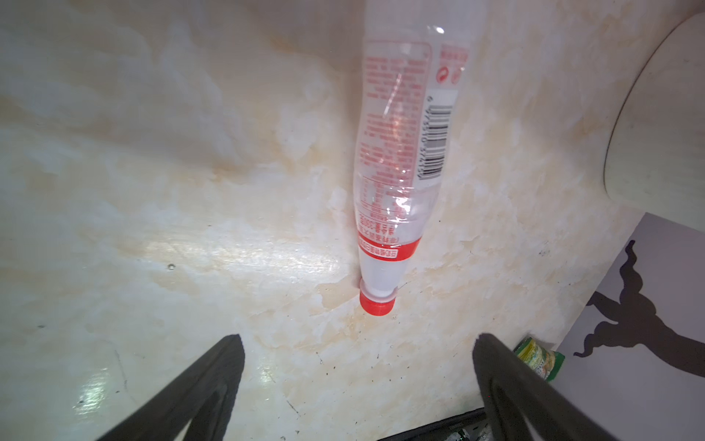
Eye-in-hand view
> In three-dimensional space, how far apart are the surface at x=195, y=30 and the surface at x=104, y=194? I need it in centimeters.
approximately 8.8cm
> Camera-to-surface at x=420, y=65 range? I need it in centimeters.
approximately 11.3cm
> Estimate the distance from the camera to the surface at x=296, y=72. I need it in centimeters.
approximately 13.9cm
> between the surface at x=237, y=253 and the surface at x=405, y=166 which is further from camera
the surface at x=237, y=253
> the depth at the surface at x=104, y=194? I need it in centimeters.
approximately 12.4cm
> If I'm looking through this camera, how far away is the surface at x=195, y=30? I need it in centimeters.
approximately 11.6cm
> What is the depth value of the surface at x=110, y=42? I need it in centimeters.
approximately 10.6cm
